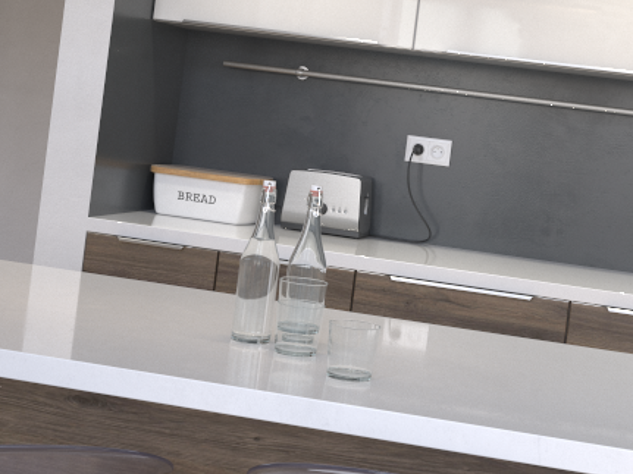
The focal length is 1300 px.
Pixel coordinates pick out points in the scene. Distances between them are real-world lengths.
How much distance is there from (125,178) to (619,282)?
4.99ft

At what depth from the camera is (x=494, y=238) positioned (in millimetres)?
4141

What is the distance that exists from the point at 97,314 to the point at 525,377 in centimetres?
73

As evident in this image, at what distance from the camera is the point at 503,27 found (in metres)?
3.77

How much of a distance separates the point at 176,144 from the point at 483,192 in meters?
1.04

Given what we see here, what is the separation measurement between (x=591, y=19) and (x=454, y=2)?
1.34ft

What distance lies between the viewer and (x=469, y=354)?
90.1 inches

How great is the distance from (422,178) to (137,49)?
98cm

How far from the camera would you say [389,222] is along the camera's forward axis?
4227 mm

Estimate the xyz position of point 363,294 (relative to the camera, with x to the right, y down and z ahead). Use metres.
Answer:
(0.13, 0.16, 3.65)

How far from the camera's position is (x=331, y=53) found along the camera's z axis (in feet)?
13.9

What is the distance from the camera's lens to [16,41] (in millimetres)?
5837

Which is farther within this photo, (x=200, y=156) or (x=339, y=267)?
(x=200, y=156)

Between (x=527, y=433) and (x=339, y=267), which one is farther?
(x=339, y=267)

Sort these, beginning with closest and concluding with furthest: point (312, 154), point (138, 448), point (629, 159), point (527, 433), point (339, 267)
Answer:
point (527, 433), point (138, 448), point (339, 267), point (629, 159), point (312, 154)

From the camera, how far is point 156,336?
7.05ft

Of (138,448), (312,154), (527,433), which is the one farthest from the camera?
(312,154)

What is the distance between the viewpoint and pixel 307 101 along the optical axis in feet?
14.0

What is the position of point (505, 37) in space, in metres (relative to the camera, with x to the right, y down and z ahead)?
(0.56, -0.59, 3.77)

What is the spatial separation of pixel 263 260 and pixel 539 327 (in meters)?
1.55

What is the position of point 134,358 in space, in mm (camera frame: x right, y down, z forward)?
(-262, 175, 1962)

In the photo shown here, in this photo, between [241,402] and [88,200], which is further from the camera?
[88,200]

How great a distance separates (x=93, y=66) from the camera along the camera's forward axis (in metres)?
3.81
